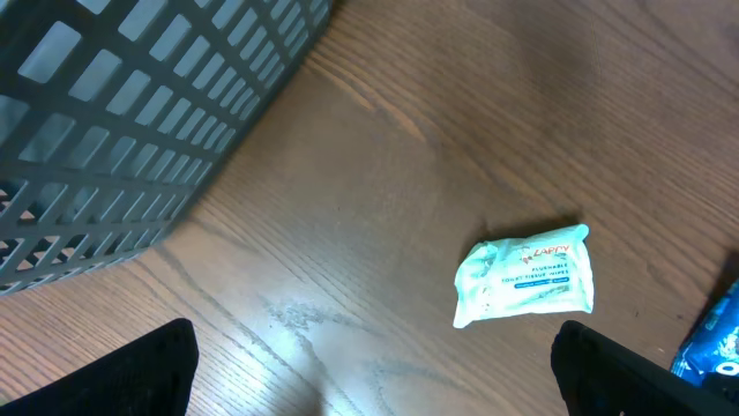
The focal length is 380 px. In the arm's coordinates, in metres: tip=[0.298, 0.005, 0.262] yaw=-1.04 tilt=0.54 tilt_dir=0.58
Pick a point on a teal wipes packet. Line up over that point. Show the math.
Teal wipes packet: at (522, 275)
Spot straight below the gripper: (378, 267)
Gap right in the picture ≈ 0.131 m
Gap up in the picture ≈ -0.005 m
Picture right, in the arm's axes = (cos(yaw), sin(yaw)) = (cos(-1.04), sin(-1.04)) = (0.506, -0.862)
Picture up, in the arm's axes = (-sin(yaw), cos(yaw)) = (0.862, 0.506)
Move = gap right × picture right + gap up × picture up = 0.131 × (0.506, -0.862) + (-0.005) × (0.862, 0.506) = (0.062, -0.115) m
Target = tip + move = (0.298, 0.005) + (0.062, -0.115) = (0.360, -0.110) m
Length of the move = √(0.062² + (-0.115)²) = 0.131 m
Already lined up (within 0.02 m)? 0.131 ≥ 0.02, so no
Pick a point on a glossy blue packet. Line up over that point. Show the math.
Glossy blue packet: at (709, 351)
Spot straight below the gripper: (378, 267)
Gap right in the picture ≈ 0.307 m
Gap up in the picture ≈ -0.074 m
Picture right, in the arm's axes = (cos(yaw), sin(yaw)) = (cos(-1.04), sin(-1.04)) = (0.506, -0.862)
Picture up, in the arm's axes = (-sin(yaw), cos(yaw)) = (0.862, 0.506)
Move = gap right × picture right + gap up × picture up = 0.307 × (0.506, -0.862) + (-0.074) × (0.862, 0.506) = (0.092, -0.302) m
Target = tip + move = (0.298, 0.005) + (0.092, -0.302) = (0.390, -0.297) m
Length of the move = √(0.092² + (-0.302)²) = 0.316 m
Already lined up (within 0.02 m)? 0.316 ≥ 0.02, so no
